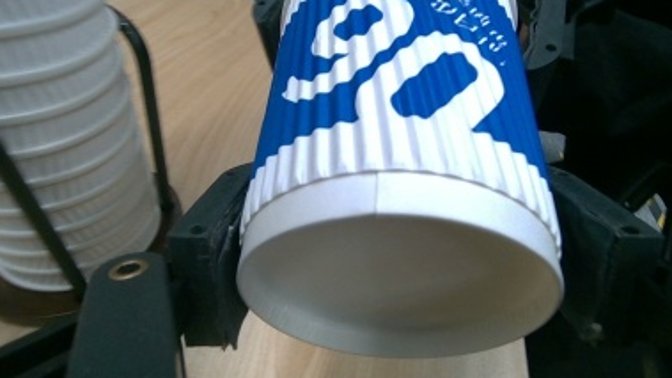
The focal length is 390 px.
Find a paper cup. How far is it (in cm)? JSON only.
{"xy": [399, 265], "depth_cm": 6.3}
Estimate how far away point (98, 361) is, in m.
0.048
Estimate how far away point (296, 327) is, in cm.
7.9
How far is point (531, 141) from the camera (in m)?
0.068
